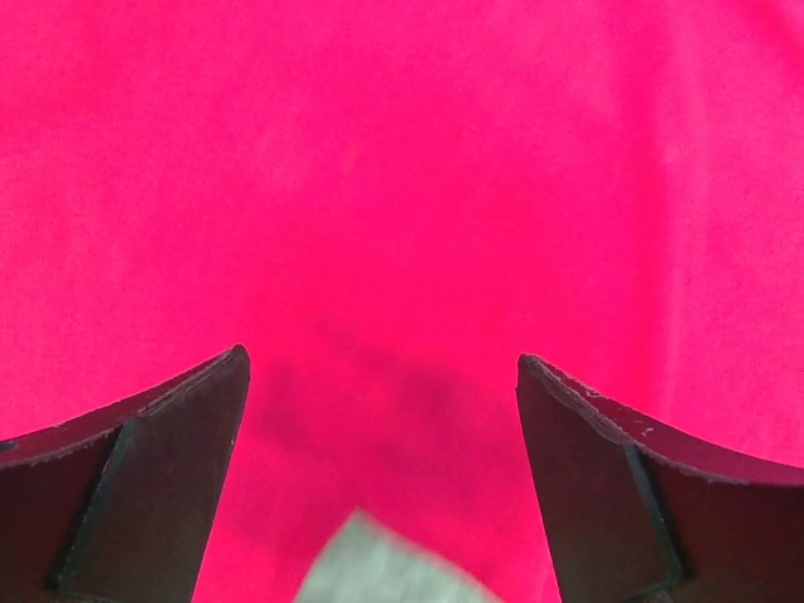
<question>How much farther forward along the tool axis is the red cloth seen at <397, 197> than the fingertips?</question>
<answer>9.1 cm in the pointing direction.</answer>
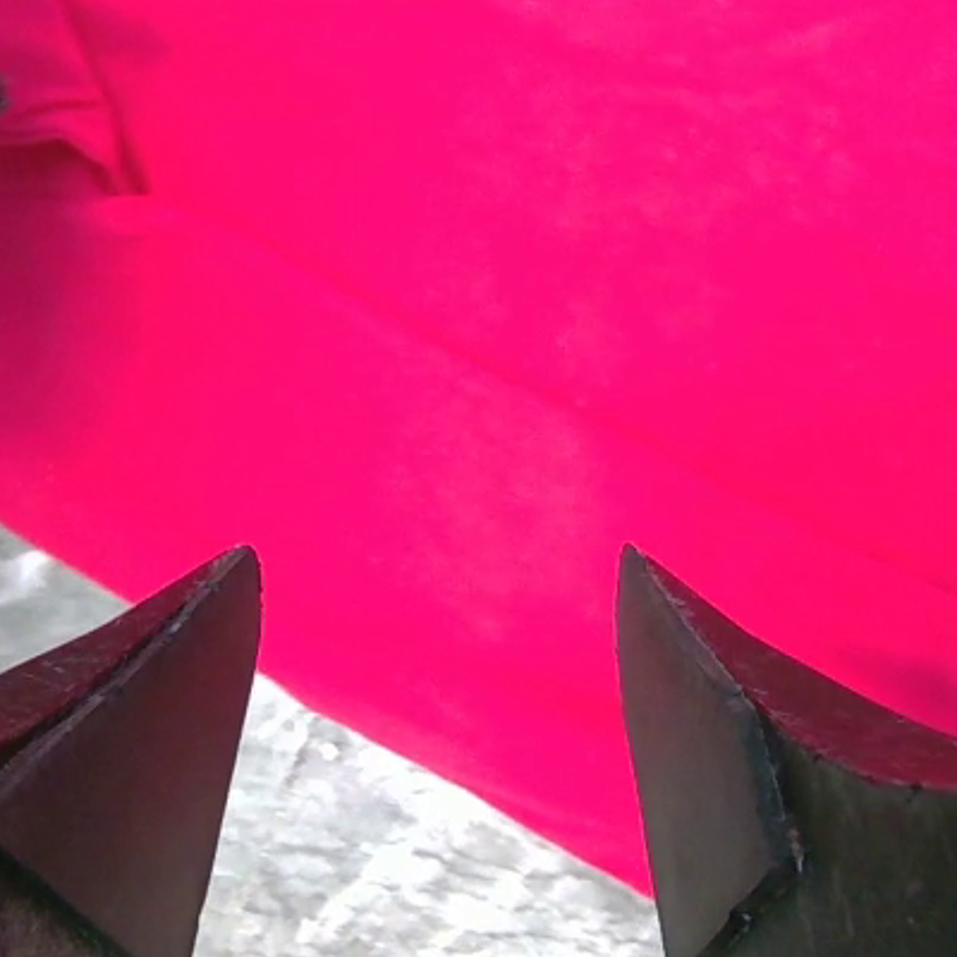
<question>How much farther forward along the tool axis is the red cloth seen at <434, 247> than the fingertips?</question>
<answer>14.5 cm in the pointing direction.</answer>
